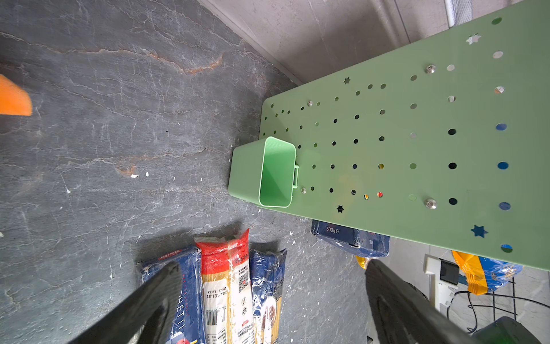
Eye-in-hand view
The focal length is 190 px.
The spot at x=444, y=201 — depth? approximately 17.6 cm
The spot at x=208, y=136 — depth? approximately 31.3 cm
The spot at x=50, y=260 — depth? approximately 19.6 cm
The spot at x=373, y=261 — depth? approximately 9.5 cm
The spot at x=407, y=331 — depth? approximately 7.7 cm
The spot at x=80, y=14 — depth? approximately 21.4 cm
